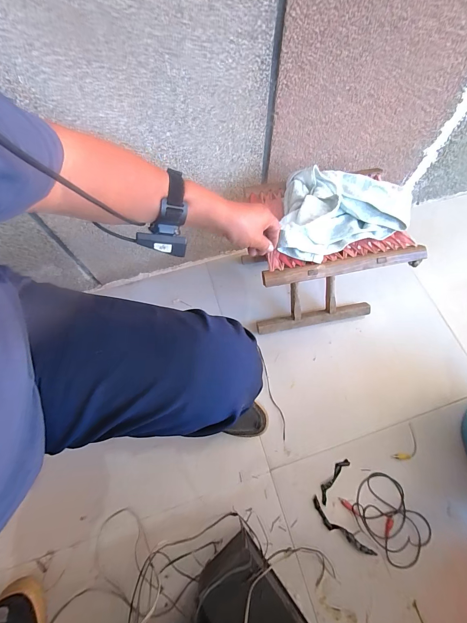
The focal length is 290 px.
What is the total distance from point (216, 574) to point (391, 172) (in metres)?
1.010

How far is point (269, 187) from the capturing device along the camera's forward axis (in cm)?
62.3

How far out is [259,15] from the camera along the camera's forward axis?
0.390m

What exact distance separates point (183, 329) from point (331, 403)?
1.839 feet

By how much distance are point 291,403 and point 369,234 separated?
17.23 inches

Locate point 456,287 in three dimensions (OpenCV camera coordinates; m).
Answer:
(0.678, -0.081, 0.870)

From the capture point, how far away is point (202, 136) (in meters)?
0.538

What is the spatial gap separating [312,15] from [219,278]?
62.0 cm

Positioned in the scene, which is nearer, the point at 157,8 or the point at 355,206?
the point at 157,8

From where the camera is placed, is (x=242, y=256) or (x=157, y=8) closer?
(x=157, y=8)

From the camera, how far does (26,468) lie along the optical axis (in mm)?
303

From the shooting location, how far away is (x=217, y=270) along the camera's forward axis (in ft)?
2.963

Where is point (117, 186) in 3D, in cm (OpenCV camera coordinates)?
(-13.2, -14.5, 32.8)

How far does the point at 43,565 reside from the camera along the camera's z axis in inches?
24.89

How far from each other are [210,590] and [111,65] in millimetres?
888

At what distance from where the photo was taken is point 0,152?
0.170 metres

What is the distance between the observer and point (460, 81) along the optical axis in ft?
1.825

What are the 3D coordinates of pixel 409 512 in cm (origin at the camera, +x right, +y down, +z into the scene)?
(38.3, 42.9, 65.7)

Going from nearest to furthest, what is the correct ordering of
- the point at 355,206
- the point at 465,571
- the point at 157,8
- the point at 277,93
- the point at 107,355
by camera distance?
the point at 107,355, the point at 157,8, the point at 277,93, the point at 355,206, the point at 465,571

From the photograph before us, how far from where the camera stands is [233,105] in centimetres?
49.7

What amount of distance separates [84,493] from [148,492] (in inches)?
5.51

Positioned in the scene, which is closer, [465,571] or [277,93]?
[277,93]

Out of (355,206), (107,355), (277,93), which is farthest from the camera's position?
(355,206)
